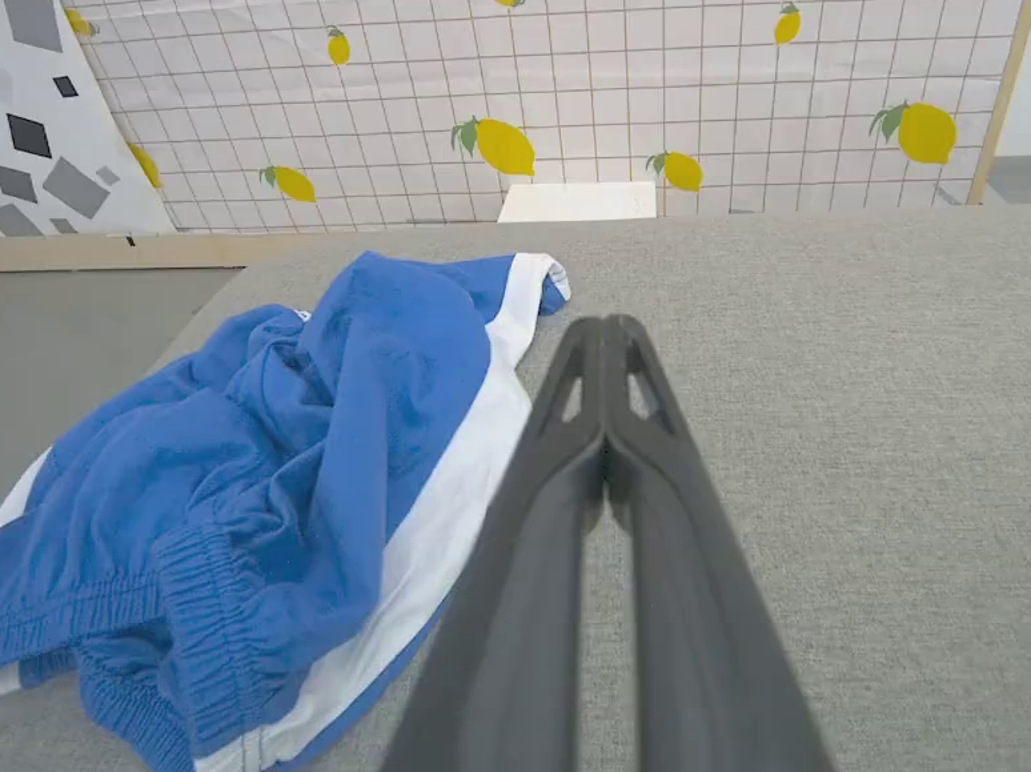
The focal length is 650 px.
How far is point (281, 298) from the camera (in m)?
0.427
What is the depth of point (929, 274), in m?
0.364
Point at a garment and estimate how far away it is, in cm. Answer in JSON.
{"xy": [216, 558], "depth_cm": 17.3}
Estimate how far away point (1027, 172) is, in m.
1.103
